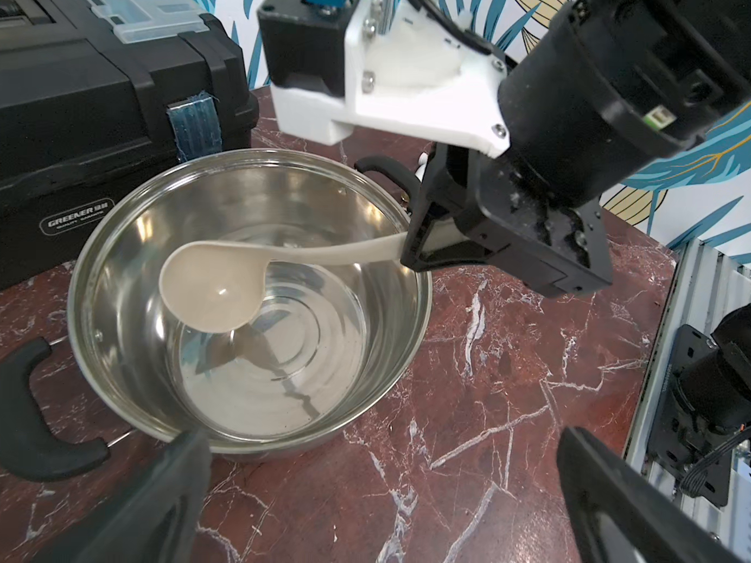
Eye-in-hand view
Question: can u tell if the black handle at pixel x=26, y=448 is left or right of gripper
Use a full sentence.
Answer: Relative to the gripper, the black handle at pixel x=26, y=448 is on the left.

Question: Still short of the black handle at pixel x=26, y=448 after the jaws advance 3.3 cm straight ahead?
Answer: yes

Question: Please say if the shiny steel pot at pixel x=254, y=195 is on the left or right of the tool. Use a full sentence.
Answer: The lateral correction needed for the shiny steel pot at pixel x=254, y=195 is to the left.

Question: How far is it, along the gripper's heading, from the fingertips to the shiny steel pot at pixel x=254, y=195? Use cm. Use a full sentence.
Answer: The axial distance from the jaws to the shiny steel pot at pixel x=254, y=195 is 29.0 cm.

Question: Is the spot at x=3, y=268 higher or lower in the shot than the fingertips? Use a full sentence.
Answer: In the shot, the spot at x=3, y=268 appears higher than the fingertips.

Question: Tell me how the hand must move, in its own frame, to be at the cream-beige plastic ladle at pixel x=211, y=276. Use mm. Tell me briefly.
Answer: Move 151 mm left, 88 mm down and 210 mm forward.

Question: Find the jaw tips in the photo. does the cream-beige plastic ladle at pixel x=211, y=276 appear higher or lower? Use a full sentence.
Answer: The cream-beige plastic ladle at pixel x=211, y=276 is higher in the photo.

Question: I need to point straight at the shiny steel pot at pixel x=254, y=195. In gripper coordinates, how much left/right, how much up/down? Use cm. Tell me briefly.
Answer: You'd move 13.1 cm left and 4.6 cm down.

